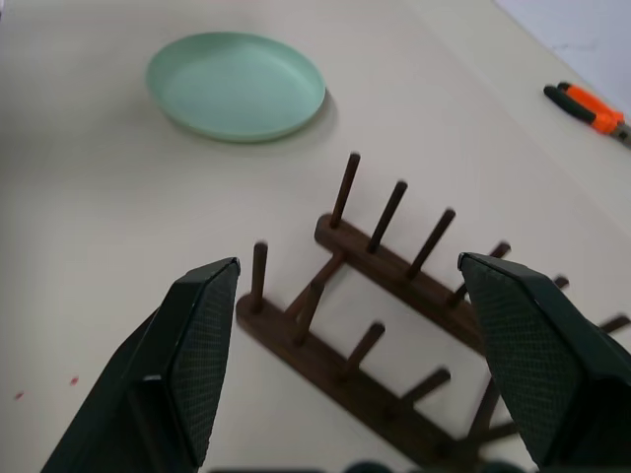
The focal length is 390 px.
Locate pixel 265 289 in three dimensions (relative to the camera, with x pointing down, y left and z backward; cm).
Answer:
(3.9, 3.4, -29.7)

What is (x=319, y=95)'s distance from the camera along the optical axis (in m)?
0.428

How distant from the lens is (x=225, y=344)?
92 mm

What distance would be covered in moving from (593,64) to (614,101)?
0.210 ft

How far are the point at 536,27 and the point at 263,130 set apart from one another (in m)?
0.523

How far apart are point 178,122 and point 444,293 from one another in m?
0.287

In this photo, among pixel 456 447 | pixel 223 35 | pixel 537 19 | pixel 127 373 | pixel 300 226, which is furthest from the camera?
pixel 537 19

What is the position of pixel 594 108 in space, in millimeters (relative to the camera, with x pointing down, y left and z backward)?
(-173, -379, -516)

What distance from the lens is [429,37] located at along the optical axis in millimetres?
576

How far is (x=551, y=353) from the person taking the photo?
68 millimetres

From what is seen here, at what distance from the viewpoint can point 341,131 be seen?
1.357 ft

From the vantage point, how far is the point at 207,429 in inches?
3.04

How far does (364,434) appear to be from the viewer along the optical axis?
0.248m

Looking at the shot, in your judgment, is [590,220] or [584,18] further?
[584,18]

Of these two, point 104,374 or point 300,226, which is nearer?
point 104,374

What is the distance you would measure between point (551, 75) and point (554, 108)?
89mm

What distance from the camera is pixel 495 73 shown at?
1.800 feet

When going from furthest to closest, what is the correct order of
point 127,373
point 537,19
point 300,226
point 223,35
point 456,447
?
1. point 537,19
2. point 223,35
3. point 300,226
4. point 456,447
5. point 127,373

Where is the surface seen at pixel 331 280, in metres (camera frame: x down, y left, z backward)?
(0.034, -0.017, -0.311)

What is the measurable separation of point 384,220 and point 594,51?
0.510 m

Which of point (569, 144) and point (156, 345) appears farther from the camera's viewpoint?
point (569, 144)

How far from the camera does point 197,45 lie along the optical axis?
1.457ft
